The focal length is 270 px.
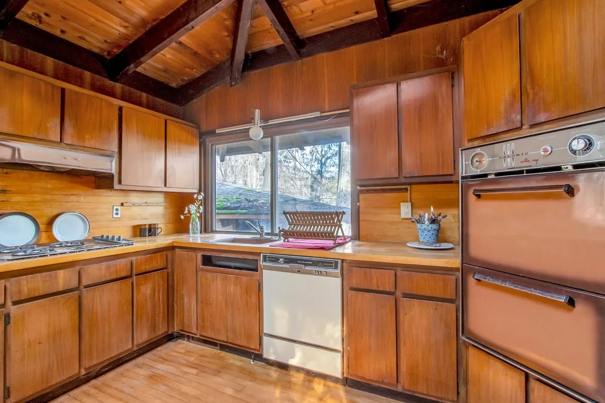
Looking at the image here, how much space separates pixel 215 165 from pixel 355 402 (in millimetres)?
2707

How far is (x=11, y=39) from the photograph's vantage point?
6.57 feet

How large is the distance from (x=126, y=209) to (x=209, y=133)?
47.7 inches

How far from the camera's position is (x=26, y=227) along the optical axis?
2051mm

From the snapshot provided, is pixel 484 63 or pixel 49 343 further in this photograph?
pixel 49 343

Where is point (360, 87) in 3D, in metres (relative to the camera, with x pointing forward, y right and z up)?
(2.13, 0.45, 0.89)

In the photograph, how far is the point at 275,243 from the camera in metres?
2.29

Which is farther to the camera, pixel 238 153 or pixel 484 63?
pixel 238 153

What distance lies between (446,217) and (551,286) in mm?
998

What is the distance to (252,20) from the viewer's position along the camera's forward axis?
2.45 metres

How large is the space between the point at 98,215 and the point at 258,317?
1771 mm

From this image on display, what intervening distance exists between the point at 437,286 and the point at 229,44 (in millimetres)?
2821

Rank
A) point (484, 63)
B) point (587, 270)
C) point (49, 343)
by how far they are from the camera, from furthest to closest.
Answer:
1. point (49, 343)
2. point (484, 63)
3. point (587, 270)

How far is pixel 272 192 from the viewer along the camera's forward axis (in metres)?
2.92

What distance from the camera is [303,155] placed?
2.82 meters

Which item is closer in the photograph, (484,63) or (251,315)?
(484,63)

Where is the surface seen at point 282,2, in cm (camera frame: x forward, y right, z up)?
(222, -17, 163)

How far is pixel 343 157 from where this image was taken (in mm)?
2631

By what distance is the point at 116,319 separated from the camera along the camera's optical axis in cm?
208

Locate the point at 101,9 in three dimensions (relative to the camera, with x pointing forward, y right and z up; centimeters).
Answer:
(209, -155, 148)

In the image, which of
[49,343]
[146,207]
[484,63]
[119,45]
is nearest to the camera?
[484,63]

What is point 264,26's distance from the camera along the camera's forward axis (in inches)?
99.0

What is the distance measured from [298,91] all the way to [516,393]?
106 inches
